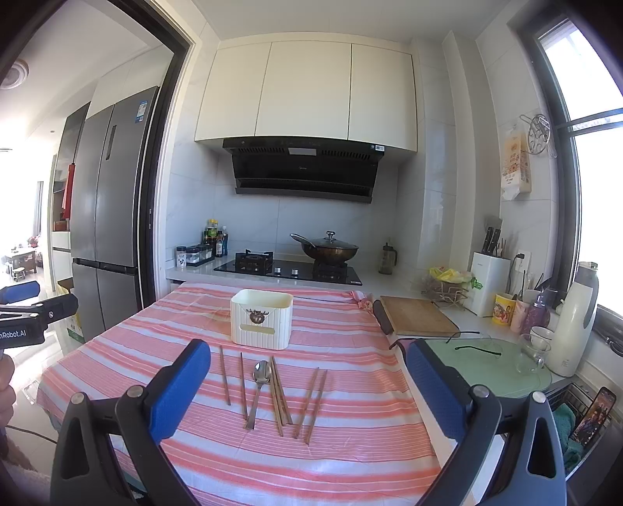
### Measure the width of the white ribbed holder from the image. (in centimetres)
about 16.3 cm

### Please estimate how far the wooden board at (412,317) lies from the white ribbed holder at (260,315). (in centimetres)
about 47.0 cm

